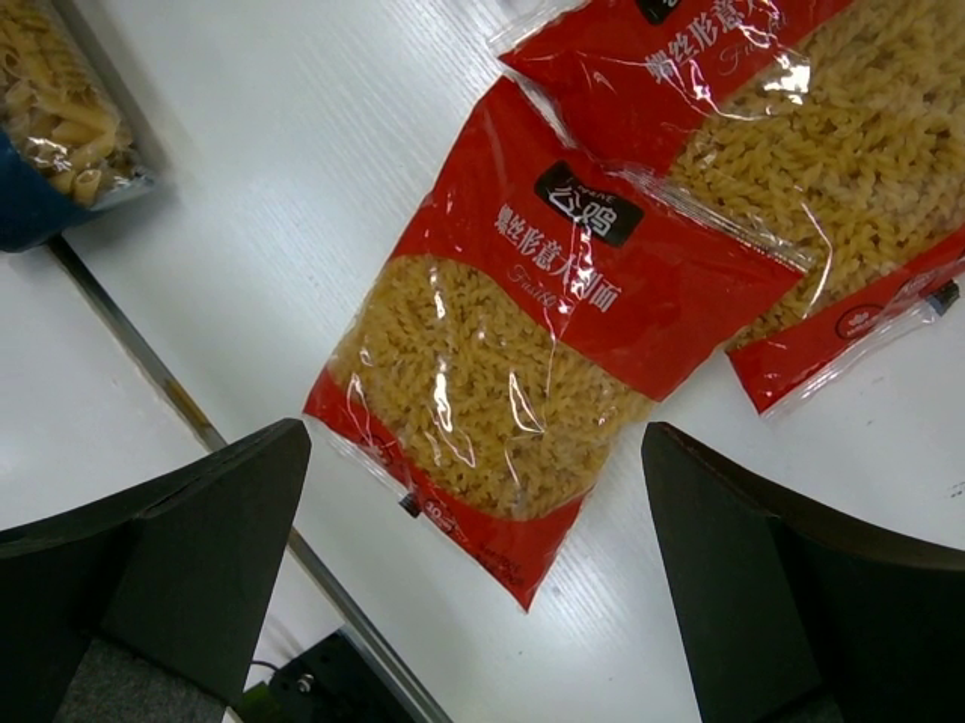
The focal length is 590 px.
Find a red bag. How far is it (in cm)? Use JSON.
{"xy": [545, 300], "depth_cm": 27.2}
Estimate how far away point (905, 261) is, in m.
0.252
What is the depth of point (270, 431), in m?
0.134
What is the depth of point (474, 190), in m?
0.297
